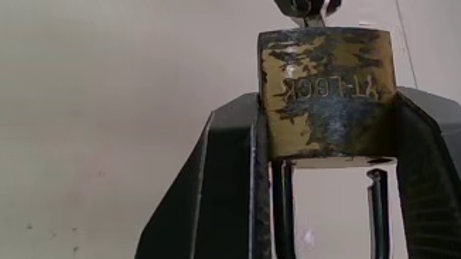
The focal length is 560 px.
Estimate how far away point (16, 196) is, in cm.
16.3
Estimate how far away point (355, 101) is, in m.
0.095
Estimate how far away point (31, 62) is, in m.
0.180
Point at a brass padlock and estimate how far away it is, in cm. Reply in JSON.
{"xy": [327, 78], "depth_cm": 9.6}
